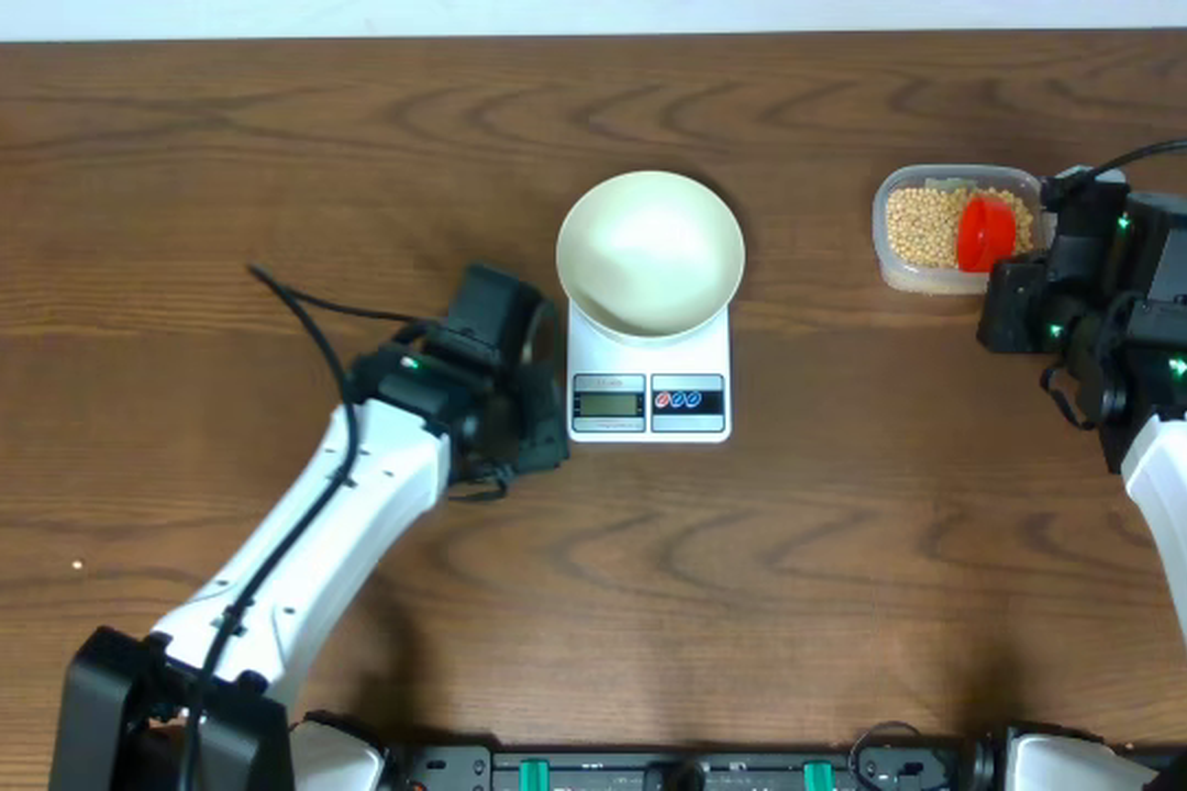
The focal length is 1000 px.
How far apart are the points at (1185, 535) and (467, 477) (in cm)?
46.2
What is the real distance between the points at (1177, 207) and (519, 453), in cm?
44.7
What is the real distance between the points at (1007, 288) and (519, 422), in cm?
35.5
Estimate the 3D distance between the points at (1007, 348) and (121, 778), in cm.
61.5
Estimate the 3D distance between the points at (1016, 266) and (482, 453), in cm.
39.2
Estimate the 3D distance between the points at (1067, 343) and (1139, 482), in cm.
14.3
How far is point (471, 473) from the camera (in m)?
0.749
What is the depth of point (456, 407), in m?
0.561
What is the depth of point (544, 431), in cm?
73.9
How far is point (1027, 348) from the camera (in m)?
0.725
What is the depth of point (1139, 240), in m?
0.596
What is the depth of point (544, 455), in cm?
73.6
